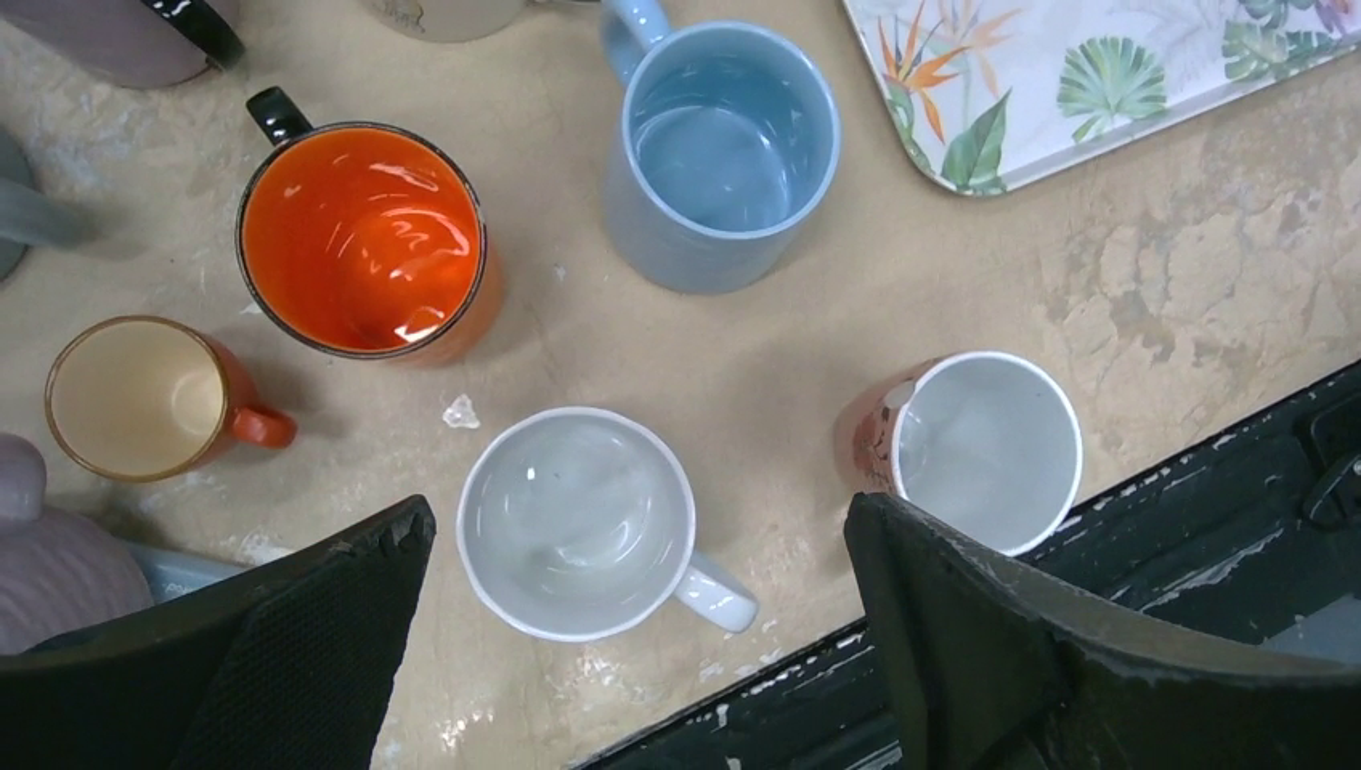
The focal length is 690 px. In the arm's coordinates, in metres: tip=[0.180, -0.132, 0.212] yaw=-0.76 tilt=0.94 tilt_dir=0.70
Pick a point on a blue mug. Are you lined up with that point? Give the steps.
Blue mug: at (724, 153)
Going straight down, the gripper lands at: (616, 480)
Offset right in the image ~ 0.052 m
Offset up in the image ~ 0.167 m
Image right, in the arm's axes = (cos(yaw), sin(yaw)) = (cos(-0.76), sin(-0.76)) = (0.725, -0.689)
Image up, in the arm's axes = (-sin(yaw), cos(yaw)) = (0.689, 0.725)
Move = offset right * image right + offset up * image up = 0.052 * (0.725, -0.689) + 0.167 * (0.689, 0.725) = (0.153, 0.085) m
Target = tip + move = (0.180, -0.132) + (0.153, 0.085) = (0.333, -0.047) m
Distance to move = sqrt(0.153**2 + 0.085**2) = 0.175 m
Lined up (within 0.02 m)? 0.175 >= 0.02, so no
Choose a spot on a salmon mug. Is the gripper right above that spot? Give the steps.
Salmon mug: at (153, 400)
Going straight down, the gripper lands at: (616, 480)
Offset right in the image ~ -0.195 m
Offset up in the image ~ 0.034 m
Image right, in the arm's axes = (cos(yaw), sin(yaw)) = (cos(-0.76), sin(-0.76)) = (0.725, -0.689)
Image up, in the arm's axes = (-sin(yaw), cos(yaw)) = (0.689, 0.725)
Move = offset right * image right + offset up * image up = -0.195 * (0.725, -0.689) + 0.034 * (0.689, 0.725) = (-0.118, 0.159) m
Target = tip + move = (0.180, -0.132) + (-0.118, 0.159) = (0.062, 0.027) m
Distance to move = sqrt((-0.118)**2 + 0.159**2) = 0.198 m
Lined up (within 0.02 m)? 0.198 >= 0.02, so no
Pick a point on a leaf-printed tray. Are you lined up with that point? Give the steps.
Leaf-printed tray: at (1027, 84)
Going straight down, the gripper lands at: (616, 480)
Offset right in the image ~ 0.227 m
Offset up in the image ~ 0.221 m
Image right, in the arm's axes = (cos(yaw), sin(yaw)) = (cos(-0.76), sin(-0.76)) = (0.725, -0.689)
Image up, in the arm's axes = (-sin(yaw), cos(yaw)) = (0.689, 0.725)
Move = offset right * image right + offset up * image up = 0.227 * (0.725, -0.689) + 0.221 * (0.689, 0.725) = (0.317, 0.004) m
Target = tip + move = (0.180, -0.132) + (0.317, 0.004) = (0.497, -0.128) m
Distance to move = sqrt(0.317**2 + 0.004**2) = 0.317 m
Lined up (within 0.02 m)? 0.317 >= 0.02, so no
